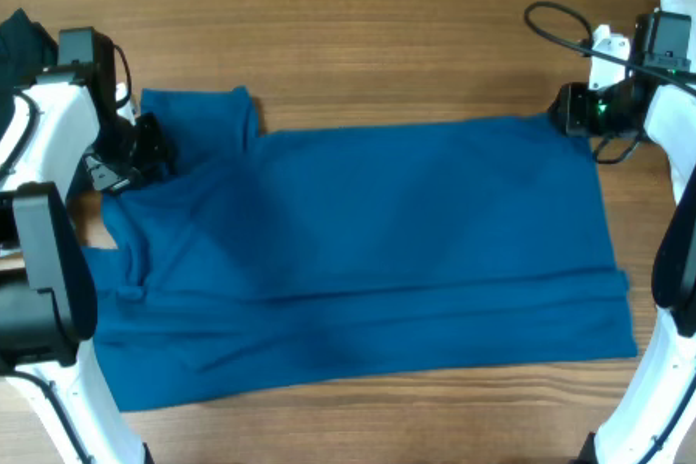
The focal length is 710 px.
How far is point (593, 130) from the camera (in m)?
0.894
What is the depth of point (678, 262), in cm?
55.3
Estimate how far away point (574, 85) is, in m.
0.881
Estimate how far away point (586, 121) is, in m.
0.890
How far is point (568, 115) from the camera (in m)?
0.884
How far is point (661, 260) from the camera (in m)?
0.586
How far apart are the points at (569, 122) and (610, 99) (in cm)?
5.8
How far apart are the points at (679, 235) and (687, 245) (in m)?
0.018
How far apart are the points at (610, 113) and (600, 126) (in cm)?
2.6
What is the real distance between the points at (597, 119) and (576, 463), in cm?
41.1
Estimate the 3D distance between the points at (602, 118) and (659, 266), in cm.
32.2
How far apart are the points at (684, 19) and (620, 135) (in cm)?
17.4
